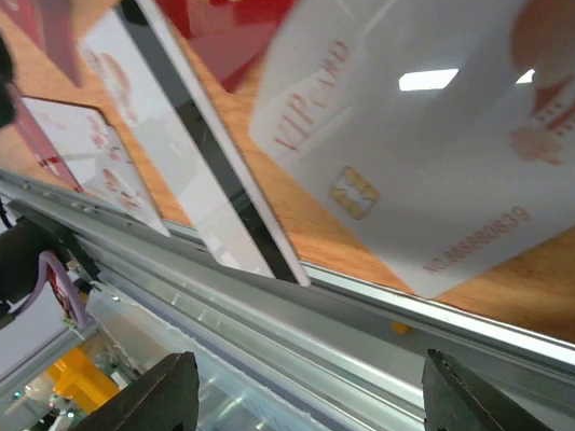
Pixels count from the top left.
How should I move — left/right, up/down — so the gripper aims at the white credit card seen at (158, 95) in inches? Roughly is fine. 2 inches left, 2 inches up.
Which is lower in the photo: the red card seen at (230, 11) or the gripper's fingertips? The gripper's fingertips.
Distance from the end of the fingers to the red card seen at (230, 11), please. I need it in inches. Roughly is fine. 3 inches.
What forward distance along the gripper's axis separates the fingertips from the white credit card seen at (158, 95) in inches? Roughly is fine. 2 inches.
